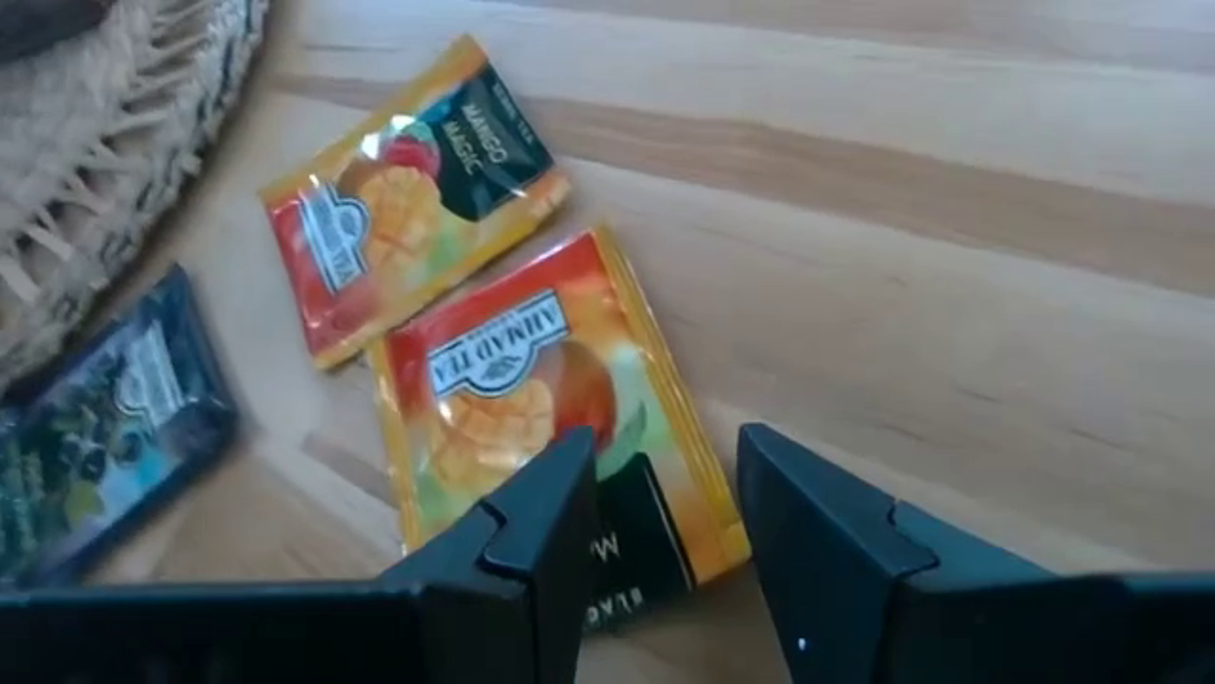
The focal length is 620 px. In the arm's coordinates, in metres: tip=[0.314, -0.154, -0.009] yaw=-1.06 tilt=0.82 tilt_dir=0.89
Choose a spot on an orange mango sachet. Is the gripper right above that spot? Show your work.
Orange mango sachet: pixel (542, 411)
Spot straight below the gripper: (680, 453)
Offset right in the picture ≈ -0.026 m
Offset up in the picture ≈ 0.010 m
Picture right, in the arm's axes = (cos(yaw), sin(yaw)) = (cos(-1.06), sin(-1.06)) = (0.489, -0.872)
Picture up, in the arm's axes = (-sin(yaw), cos(yaw)) = (0.872, 0.489)
Move = offset right * picture right + offset up * picture up = -0.026 * (0.489, -0.872) + 0.010 * (0.872, 0.489) = (-0.004, 0.028) m
Target = tip + move = (0.314, -0.154) + (-0.004, 0.028) = (0.310, -0.126) m
Distance to move = sqrt((-0.004)^2 + 0.028^2) = 0.028 m
Lined up (within 0.02 m)? 0.028 >= 0.02, so no
